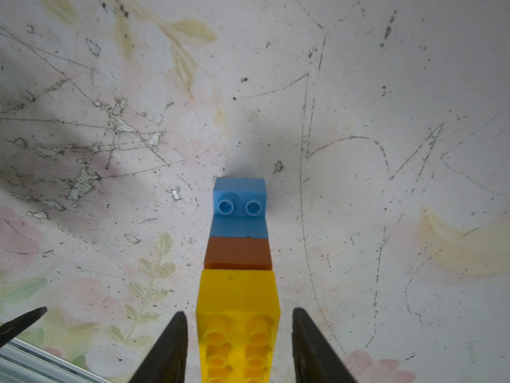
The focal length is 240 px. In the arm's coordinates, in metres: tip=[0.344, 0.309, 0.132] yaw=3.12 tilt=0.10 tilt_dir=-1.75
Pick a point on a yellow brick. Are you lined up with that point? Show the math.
Yellow brick: at (238, 297)
Going straight down, the gripper lands at: (238, 325)
Offset right in the picture ≈ 0.001 m
Offset up in the picture ≈ 0.011 m
Picture right, in the arm's axes = (cos(yaw), sin(yaw)) = (cos(3.12), sin(3.12)) = (-1.000, 0.022)
Picture up, in the arm's axes = (-sin(yaw), cos(yaw)) = (-0.022, -1.000)
Move = offset right × picture right + offset up × picture up = 0.001 × (-1.000, 0.022) + 0.011 × (-0.022, -1.000) = (-0.001, -0.011) m
Target = tip + move = (0.344, 0.309) + (-0.001, -0.011) = (0.343, 0.298) m
Distance to move = √((-0.001)² + (-0.011)²) = 0.011 m
Lined up (within 0.02 m)? 0.011 < 0.02, so yes
